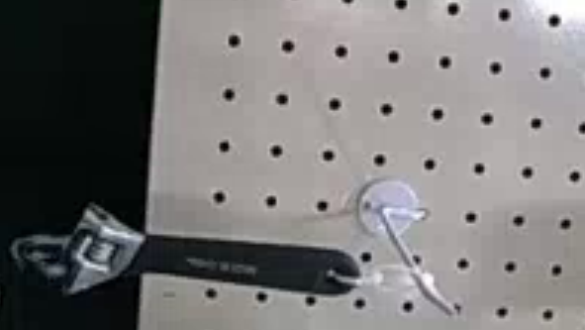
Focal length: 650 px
Q: Could you estimate how far the point at (426, 248) is from the camera (metres)? A rough figure will do.
A: Depth: 0.38 m.
Q: What is the distance between the camera and the point at (541, 129) (metres)? A rough figure will do.
A: Estimated at 0.36 m.
Q: I want to know how far the point at (203, 289) is from the camera. Measure in metres. A rough figure will do.
A: The point at (203, 289) sits about 0.37 m away.
Q: I'd like the distance from the camera to the point at (420, 7). Measure in metres. A rough figure will do.
A: 0.34 m, roughly.
Q: From this vantage point, how far off is the point at (497, 10) (metres)? A rough figure will do.
A: Maybe 0.34 m.
Q: Tell me the distance from the camera to the point at (571, 227). Measure in metres. A rough figure will do.
A: 0.38 m.
Q: Give me the depth of the point at (84, 93). Measure in metres. A rough figure will do.
A: 0.38 m, roughly.
